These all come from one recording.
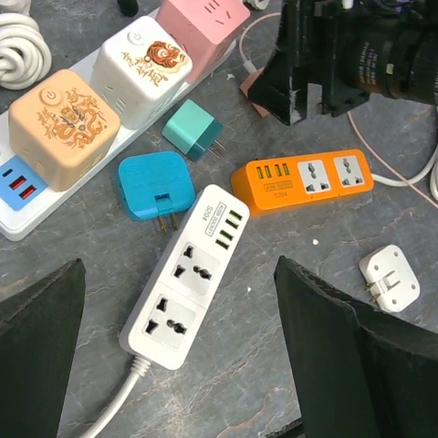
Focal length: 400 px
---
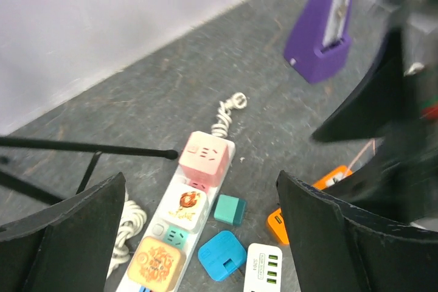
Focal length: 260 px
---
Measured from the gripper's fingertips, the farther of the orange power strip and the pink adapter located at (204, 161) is the orange power strip.
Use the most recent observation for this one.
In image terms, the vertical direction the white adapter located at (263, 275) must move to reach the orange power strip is up.
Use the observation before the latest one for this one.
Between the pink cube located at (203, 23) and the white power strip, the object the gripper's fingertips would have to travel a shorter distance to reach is the white power strip.
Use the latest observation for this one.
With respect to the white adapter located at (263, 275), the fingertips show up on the left side of the frame.
